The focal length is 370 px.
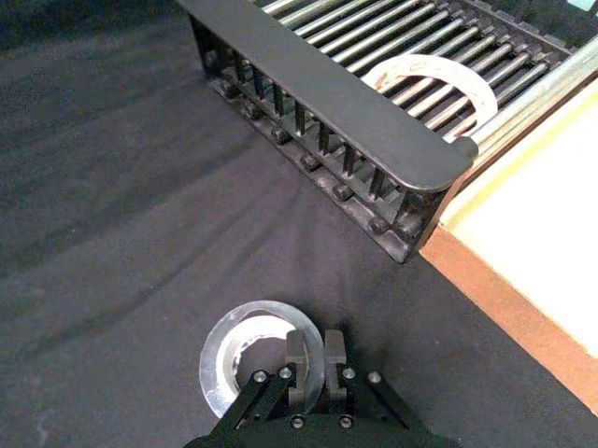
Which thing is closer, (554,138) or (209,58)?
(554,138)

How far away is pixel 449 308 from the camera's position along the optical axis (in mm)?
207

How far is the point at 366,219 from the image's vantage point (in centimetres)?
23.2

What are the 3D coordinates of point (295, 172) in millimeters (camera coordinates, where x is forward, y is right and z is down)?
(258, -4, -40)

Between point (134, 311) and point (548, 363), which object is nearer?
point (548, 363)

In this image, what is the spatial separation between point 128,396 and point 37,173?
18.0 cm

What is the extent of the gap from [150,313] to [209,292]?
3.5cm

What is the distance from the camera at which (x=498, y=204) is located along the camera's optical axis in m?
0.238

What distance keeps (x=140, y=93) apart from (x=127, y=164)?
2.99 inches

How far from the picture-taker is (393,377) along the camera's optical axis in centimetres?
19.0

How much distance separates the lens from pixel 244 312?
0.628 ft

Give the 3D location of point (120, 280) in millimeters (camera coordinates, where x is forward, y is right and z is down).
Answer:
(221, -110, 31)

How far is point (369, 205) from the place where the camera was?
0.223m

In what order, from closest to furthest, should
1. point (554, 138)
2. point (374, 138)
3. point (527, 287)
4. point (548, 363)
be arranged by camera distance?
point (374, 138) → point (548, 363) → point (527, 287) → point (554, 138)

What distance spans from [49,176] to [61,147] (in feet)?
0.093

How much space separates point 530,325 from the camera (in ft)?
0.590

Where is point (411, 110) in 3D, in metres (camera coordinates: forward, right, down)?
(0.267, 0.080, -0.087)

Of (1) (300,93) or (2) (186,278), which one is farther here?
(2) (186,278)

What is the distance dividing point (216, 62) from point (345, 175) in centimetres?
15.0

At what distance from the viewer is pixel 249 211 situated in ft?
0.797

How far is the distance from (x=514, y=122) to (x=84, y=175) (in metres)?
0.275

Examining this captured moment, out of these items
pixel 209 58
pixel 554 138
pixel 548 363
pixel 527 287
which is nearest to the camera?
pixel 548 363

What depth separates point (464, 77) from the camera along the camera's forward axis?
10.58 inches
